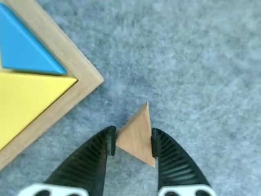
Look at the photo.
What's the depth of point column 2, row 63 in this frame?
10 centimetres

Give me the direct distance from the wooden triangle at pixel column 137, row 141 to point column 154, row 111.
2 centimetres

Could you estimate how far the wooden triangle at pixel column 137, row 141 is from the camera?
11 centimetres

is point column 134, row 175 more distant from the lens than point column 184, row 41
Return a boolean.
True

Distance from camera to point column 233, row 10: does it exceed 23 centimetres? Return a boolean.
False

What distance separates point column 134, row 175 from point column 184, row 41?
10 centimetres

